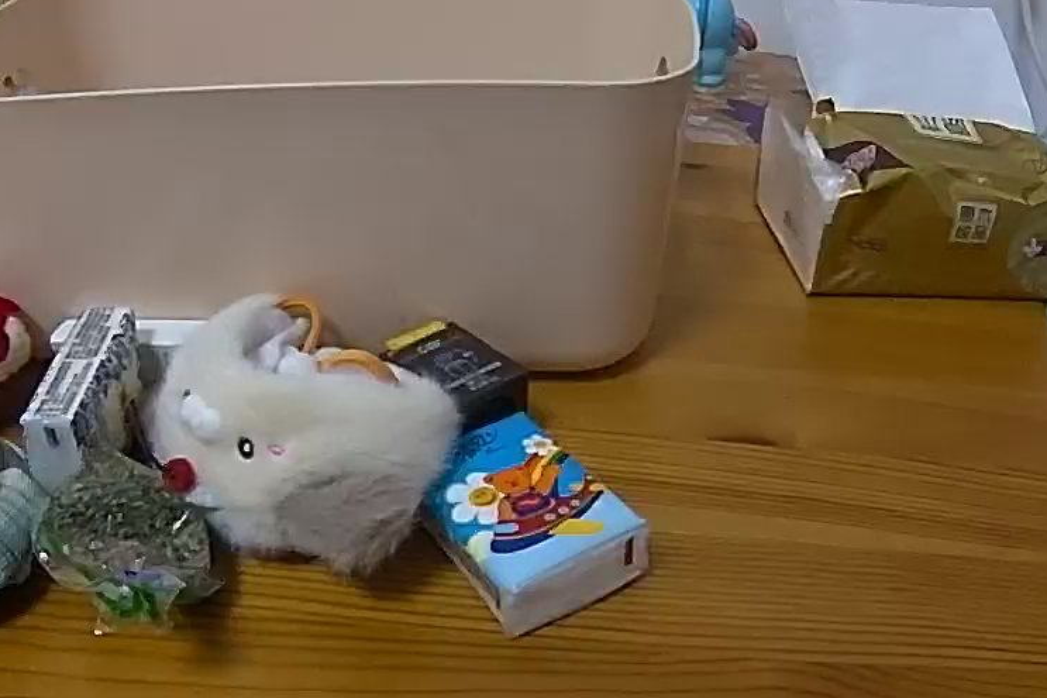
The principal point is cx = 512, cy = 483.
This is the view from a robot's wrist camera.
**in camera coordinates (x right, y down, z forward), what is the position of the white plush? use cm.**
(-5.3, -1.5, 28.1)

